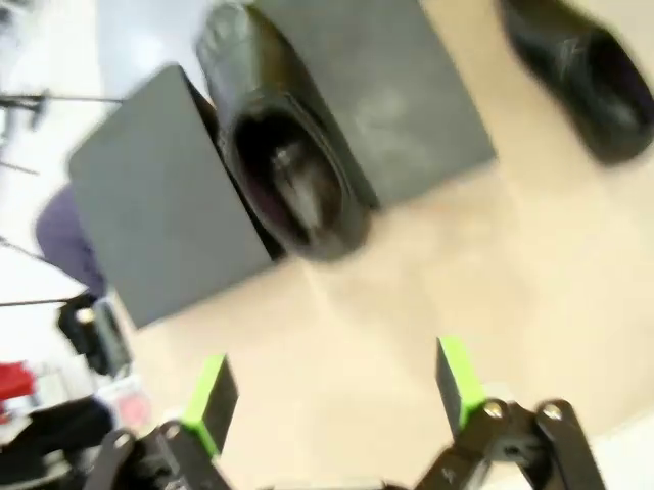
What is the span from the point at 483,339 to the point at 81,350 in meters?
1.854

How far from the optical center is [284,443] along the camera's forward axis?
41.7cm

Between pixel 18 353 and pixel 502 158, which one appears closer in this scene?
pixel 502 158

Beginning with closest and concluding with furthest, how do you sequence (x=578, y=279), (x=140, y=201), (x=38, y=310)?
(x=578, y=279) → (x=140, y=201) → (x=38, y=310)

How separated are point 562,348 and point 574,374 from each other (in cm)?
3.4

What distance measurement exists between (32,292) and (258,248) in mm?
2757

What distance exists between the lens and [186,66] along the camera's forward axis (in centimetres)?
46.7

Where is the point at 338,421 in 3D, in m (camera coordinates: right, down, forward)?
(0.011, 0.194, 0.395)

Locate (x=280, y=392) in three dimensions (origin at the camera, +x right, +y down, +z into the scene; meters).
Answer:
(-0.058, 0.167, 0.417)

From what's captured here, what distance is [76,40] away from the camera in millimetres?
2047

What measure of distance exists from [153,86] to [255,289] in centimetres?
25.7

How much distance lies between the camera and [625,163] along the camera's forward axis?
297 millimetres

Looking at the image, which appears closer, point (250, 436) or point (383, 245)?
point (383, 245)

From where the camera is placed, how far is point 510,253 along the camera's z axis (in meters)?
0.340

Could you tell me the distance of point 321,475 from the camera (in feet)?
1.318

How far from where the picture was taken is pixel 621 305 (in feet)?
0.982

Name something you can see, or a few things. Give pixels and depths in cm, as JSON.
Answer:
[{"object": "placed shoe", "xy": [281, 168], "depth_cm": 27.0}]

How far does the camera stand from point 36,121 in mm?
2217
